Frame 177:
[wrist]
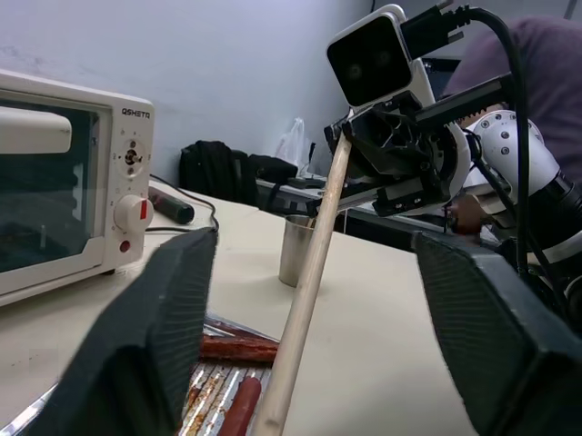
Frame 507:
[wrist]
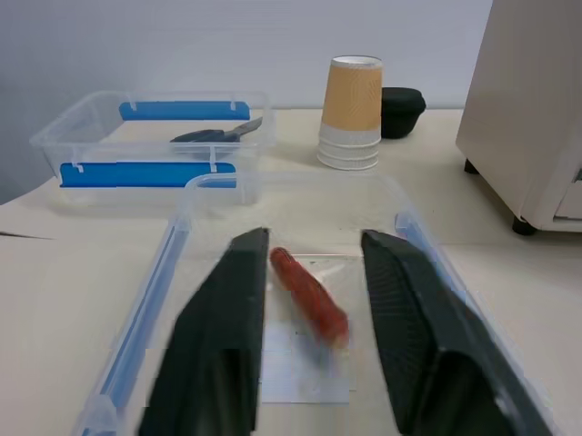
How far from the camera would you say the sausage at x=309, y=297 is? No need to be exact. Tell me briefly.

The depth is 218 millimetres.

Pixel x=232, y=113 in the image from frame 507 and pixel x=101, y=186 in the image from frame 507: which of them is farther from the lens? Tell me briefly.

Pixel x=232, y=113 in the image from frame 507, I'd say.

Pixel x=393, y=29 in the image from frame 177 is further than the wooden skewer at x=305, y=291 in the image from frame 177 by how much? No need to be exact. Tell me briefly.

About 88 millimetres.

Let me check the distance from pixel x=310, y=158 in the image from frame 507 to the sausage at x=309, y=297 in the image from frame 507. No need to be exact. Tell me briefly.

About 255 millimetres.

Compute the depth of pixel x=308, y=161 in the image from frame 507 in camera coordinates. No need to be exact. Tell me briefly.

I'd estimate 431 millimetres.

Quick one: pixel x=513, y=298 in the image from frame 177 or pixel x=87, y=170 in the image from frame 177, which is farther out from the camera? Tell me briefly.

Pixel x=87, y=170 in the image from frame 177.

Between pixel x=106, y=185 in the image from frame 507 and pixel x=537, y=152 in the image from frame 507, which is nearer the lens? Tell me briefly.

Should be pixel x=537, y=152 in the image from frame 507.

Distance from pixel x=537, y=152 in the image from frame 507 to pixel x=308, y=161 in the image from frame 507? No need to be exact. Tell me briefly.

About 235 millimetres, straight-line.

